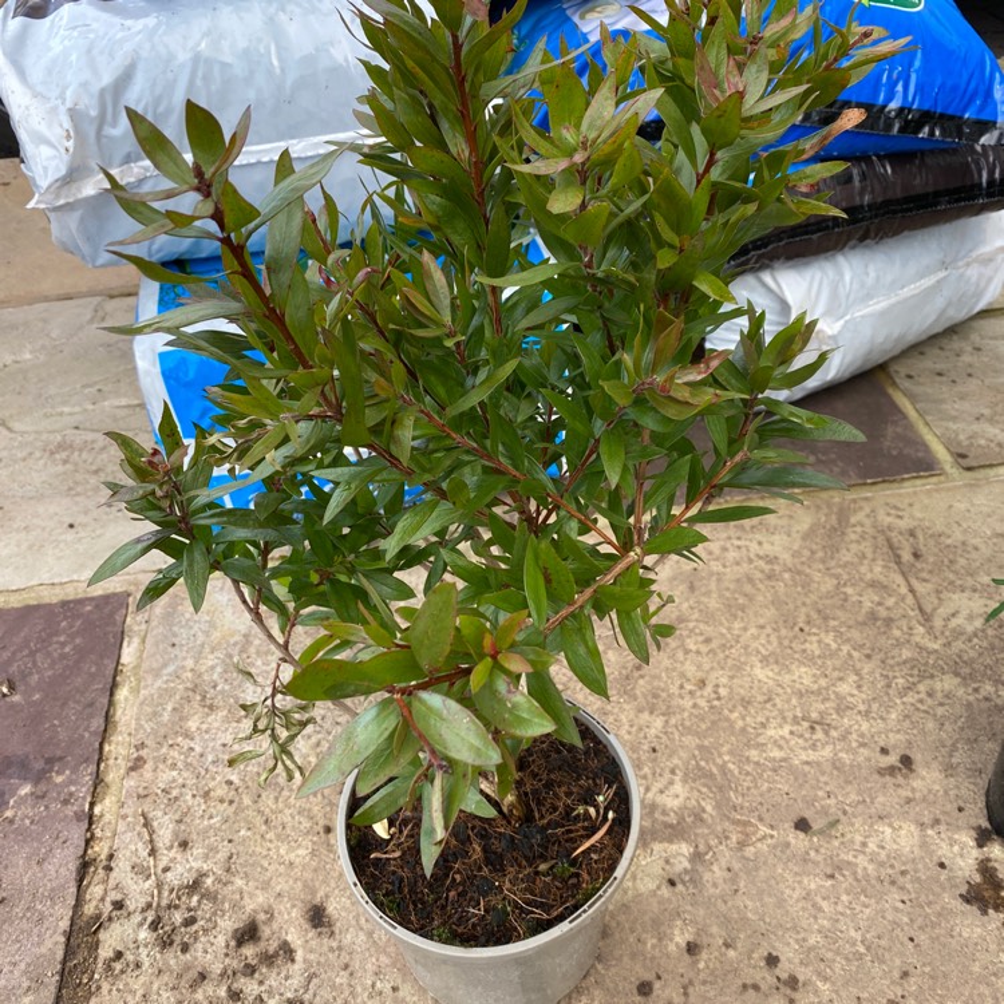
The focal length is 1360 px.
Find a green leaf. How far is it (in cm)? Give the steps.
Location: (354, 676)
Edges: (285, 687), (419, 665)
Span in pixels = √((419 − 285)² + (687 − 665)²) = 136 px
True span ≈ 5.7 cm
Depth = focal length × true span / span in pixels = 1360 × 5.7 / 136 = 57.0 cm
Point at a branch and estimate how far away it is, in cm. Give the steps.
Location: (508, 471)
Edges: (400, 396), (623, 549)
Span in pixels = √((623 − 400)² + (549 − 396)²) = 270 px
True span ≈ 13.8 cm
Depth = focal length × true span / span in pixels = 1360 × 13.8 / 270 = 69.5 cm
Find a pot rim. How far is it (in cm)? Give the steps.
Location: (537, 937)
Edges: (368, 913), (639, 817)
Span in pixels = √((639 − 368)² + (913 − 817)²) = 288 px
True span ≈ 17.9 cm
Depth = focal length × true span / span in pixels = 1360 × 17.9 / 288 = 84.5 cm
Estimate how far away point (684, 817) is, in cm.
106.0
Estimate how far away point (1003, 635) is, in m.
1.189
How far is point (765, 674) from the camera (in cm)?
117.0
